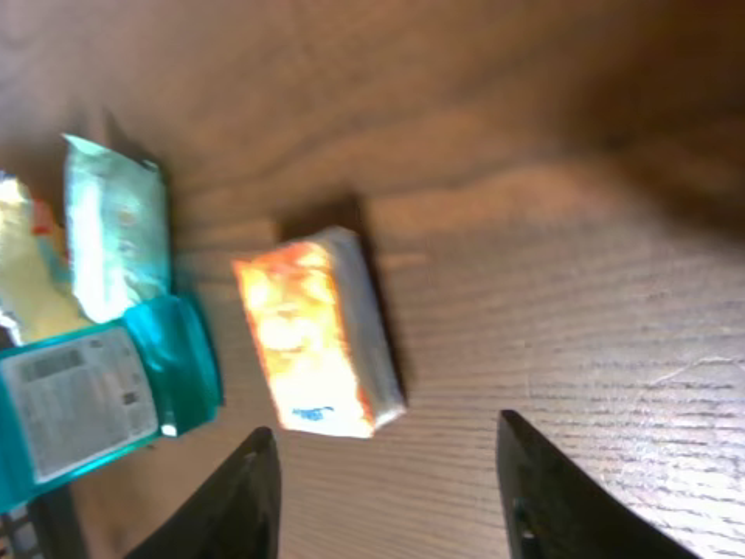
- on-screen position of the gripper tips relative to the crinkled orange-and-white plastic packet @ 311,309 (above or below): below
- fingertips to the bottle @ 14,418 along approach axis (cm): 9.8
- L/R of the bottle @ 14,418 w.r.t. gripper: left
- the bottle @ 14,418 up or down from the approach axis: down
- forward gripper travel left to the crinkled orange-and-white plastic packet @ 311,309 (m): 0.086
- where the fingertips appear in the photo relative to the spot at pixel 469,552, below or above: above
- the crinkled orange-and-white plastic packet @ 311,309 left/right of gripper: left
